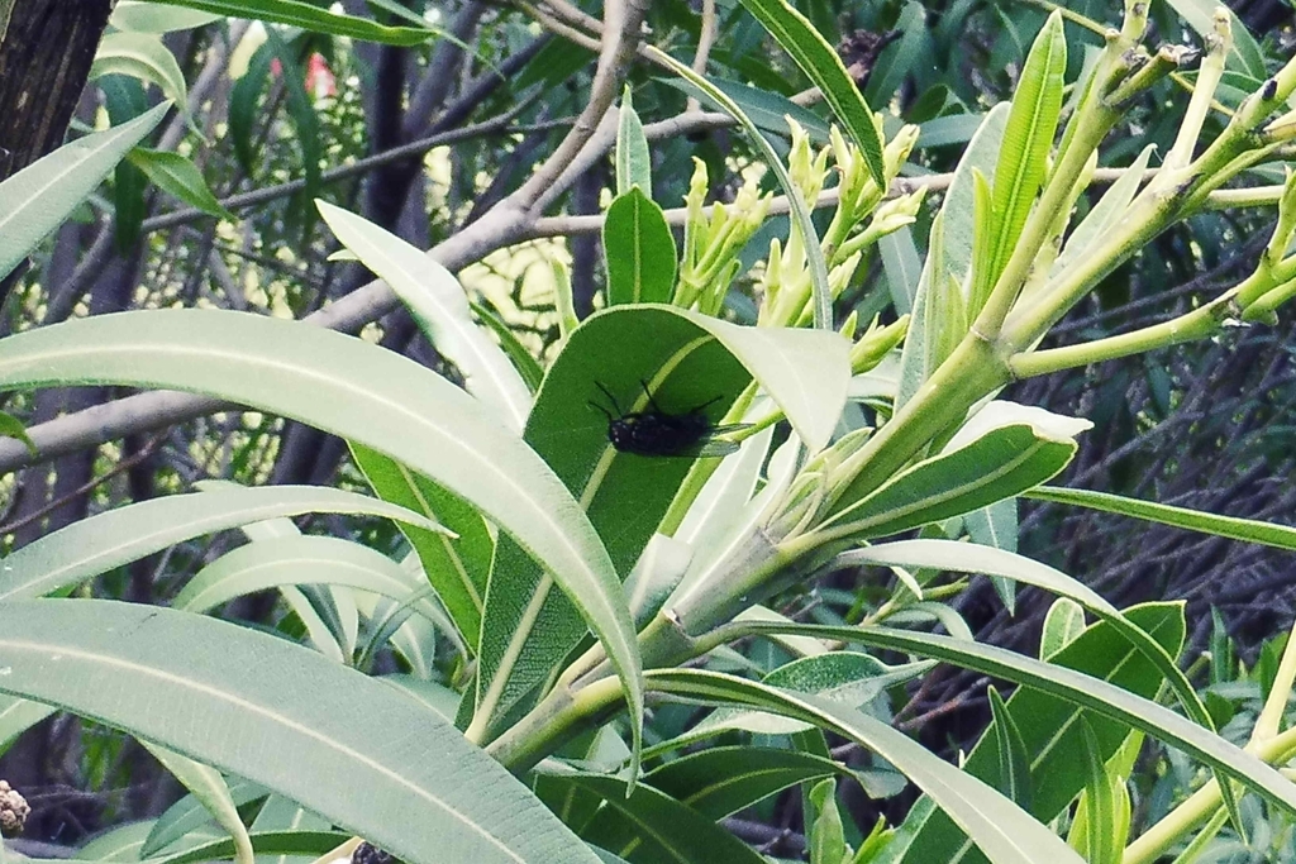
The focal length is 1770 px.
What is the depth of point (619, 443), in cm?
20.0
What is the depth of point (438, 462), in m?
0.158
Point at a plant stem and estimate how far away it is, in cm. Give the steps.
Location: (1125, 340)
Opposite edges: (1011, 370), (1227, 315)
Span in the image = √((1227 − 1011)² + (370 − 315)²) = 223 px
Physical span ≈ 2.3 cm
Depth = focal length × physical span / span in the image = 1770 × 2.3 / 223 = 18.3 cm
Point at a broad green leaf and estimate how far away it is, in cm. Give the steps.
Location: (635, 481)
Opposite edges: (480, 725), (737, 325)
Span in the image = √((737 − 480)² + (725 − 325)²) = 475 px
Physical span ≈ 5.3 cm
Depth = focal length × physical span / span in the image = 1770 × 5.3 / 475 = 19.7 cm
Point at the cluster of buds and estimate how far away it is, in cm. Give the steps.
Location: (843, 224)
Opposite edges: (770, 325), (908, 125)
Span in the image = √((908 − 770)² + (325 − 125)²) = 243 px
Physical span ≈ 3.0 cm
Depth = focal length × physical span / span in the image = 1770 × 3.0 / 243 = 21.9 cm
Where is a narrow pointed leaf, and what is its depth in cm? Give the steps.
Location: (1028, 138)
Opposite edges: (991, 280), (1057, 10)
Span in the image = √((1057 − 991)² + (280 − 10)²) = 278 px
Physical span ≈ 3.0 cm
Depth = focal length × physical span / span in the image = 1770 × 3.0 / 278 = 19.1 cm
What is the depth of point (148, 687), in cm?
15.9
